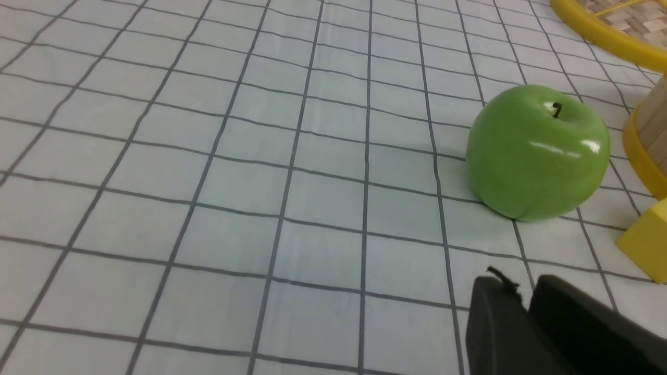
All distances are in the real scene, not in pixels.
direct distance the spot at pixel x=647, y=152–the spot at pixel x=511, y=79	126 mm.
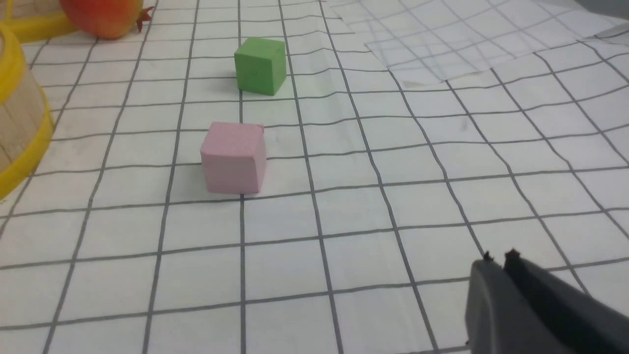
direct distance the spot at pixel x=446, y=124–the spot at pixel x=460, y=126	11 mm.
